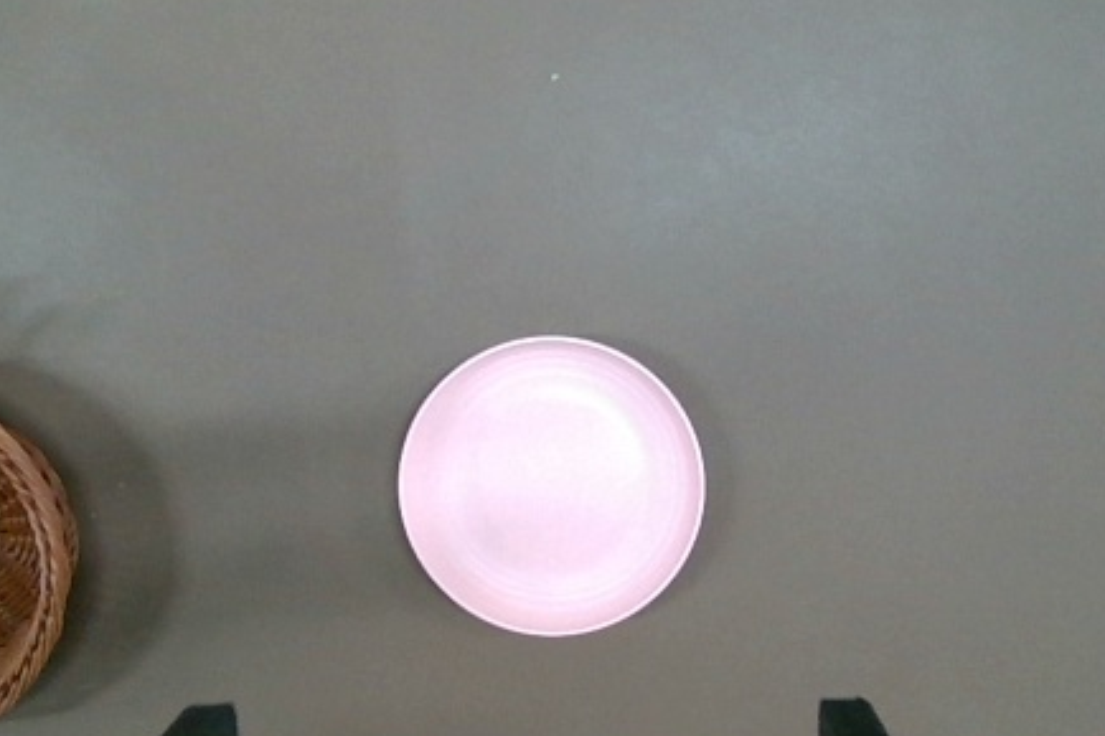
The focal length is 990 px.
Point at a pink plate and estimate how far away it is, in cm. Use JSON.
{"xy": [552, 486], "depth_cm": 65.4}
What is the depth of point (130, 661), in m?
0.68
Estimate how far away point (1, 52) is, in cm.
63.9
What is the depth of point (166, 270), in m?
0.65
